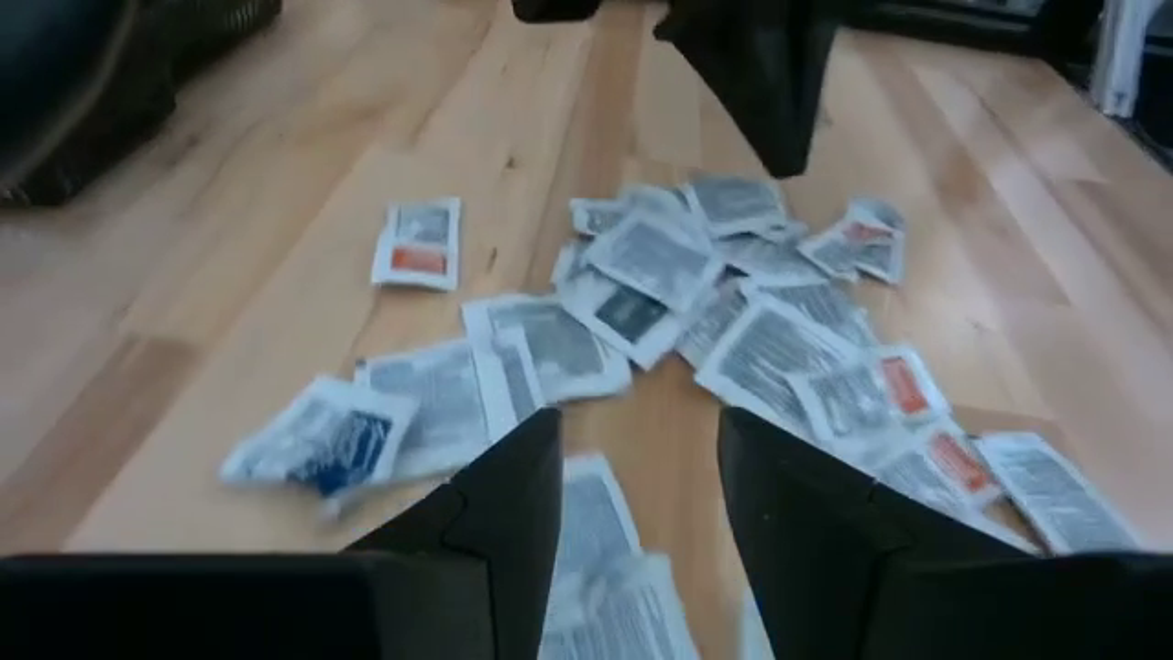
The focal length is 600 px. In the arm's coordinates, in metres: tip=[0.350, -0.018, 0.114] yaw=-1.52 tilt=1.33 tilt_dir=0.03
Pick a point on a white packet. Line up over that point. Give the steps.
White packet: pixel (416, 250)
Where the gripper would land: (603, 640)
Gap right in the picture ~ -0.080 m
Gap up in the picture ~ 0.143 m
Picture right, in the arm's axes = (cos(yaw), sin(yaw)) = (cos(-1.52), sin(-1.52)) = (0.051, -0.999)
Picture up, in the arm's axes = (-sin(yaw), cos(yaw)) = (0.999, 0.051)
Move = gap right * picture right + gap up * picture up = -0.080 * (0.051, -0.999) + 0.143 * (0.999, 0.051) = (0.139, 0.087) m
Target = tip + move = (0.350, -0.018) + (0.139, 0.087) = (0.489, 0.069) m
Length of the move = sqrt(0.139**2 + 0.087**2) = 0.164 m
Already lined up (within 0.02 m)? 0.164 >= 0.02, so no
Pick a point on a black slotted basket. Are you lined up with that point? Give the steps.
Black slotted basket: pixel (189, 30)
Where the gripper would land: (603, 640)
Gap right in the picture ~ -0.225 m
Gap up in the picture ~ 0.264 m
Picture right, in the arm's axes = (cos(yaw), sin(yaw)) = (cos(-1.52), sin(-1.52)) = (0.051, -0.999)
Picture up, in the arm's axes = (-sin(yaw), cos(yaw)) = (0.999, 0.051)
Move = gap right * picture right + gap up * picture up = -0.225 * (0.051, -0.999) + 0.264 * (0.999, 0.051) = (0.252, 0.238) m
Target = tip + move = (0.350, -0.018) + (0.252, 0.238) = (0.602, 0.220) m
Length of the move = sqrt(0.252**2 + 0.238**2) = 0.347 m
Lined up (within 0.02 m)? 0.347 >= 0.02, so no
